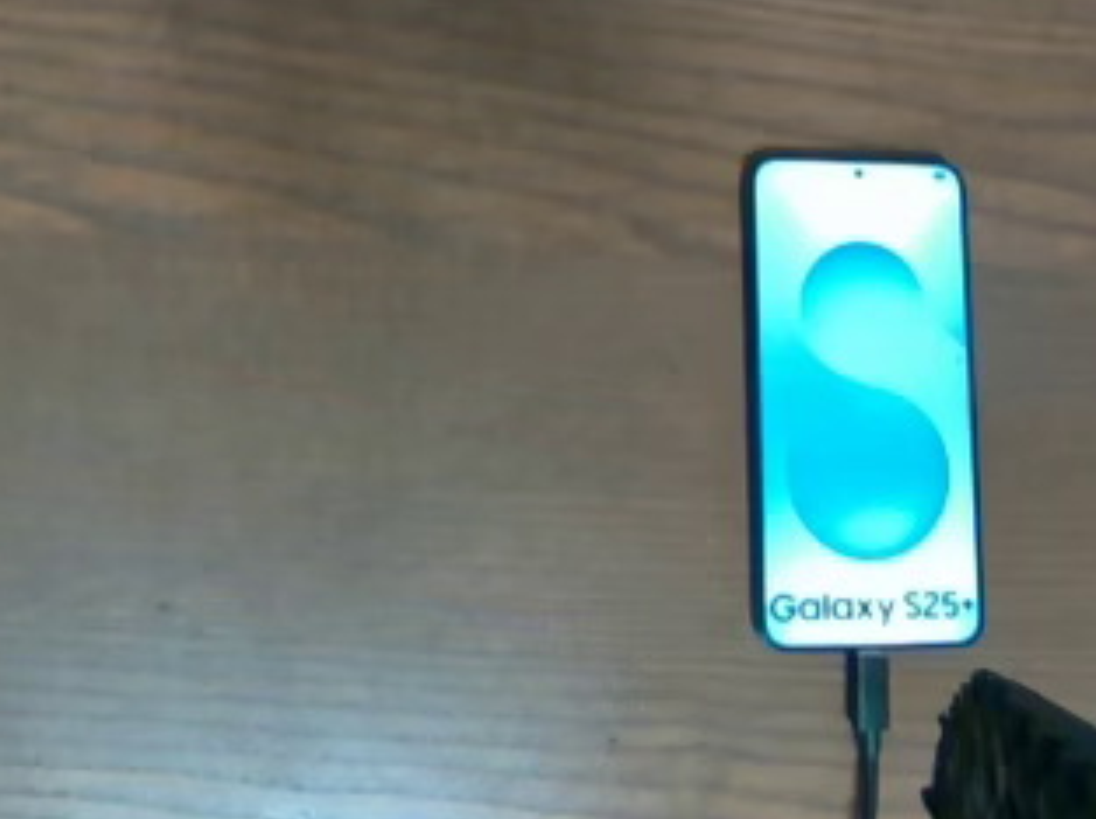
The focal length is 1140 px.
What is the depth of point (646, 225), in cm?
36.8
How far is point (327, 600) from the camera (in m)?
0.342
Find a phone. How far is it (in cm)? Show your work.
Location: (859, 257)
Edges: (855, 156), (869, 646)
Size in pixels = √((869 - 855)² + (646 - 156)²) = 490 px
True size ≈ 15.7 cm
Distance from the camera = focal length × true size / size in pixels = 1140 × 15.7 / 490 = 36.5 cm
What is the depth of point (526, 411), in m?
0.356
